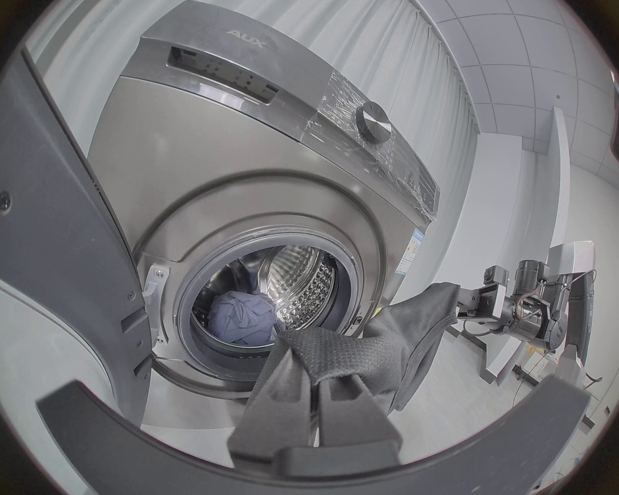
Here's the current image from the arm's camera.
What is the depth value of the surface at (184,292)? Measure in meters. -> Approximately 0.179 m.
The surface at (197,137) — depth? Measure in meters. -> Around 0.128 m.
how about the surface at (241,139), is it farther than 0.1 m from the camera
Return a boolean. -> true
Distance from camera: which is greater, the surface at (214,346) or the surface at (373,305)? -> The surface at (373,305) lies farther out.
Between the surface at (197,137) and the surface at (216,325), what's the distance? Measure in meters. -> 0.415 m
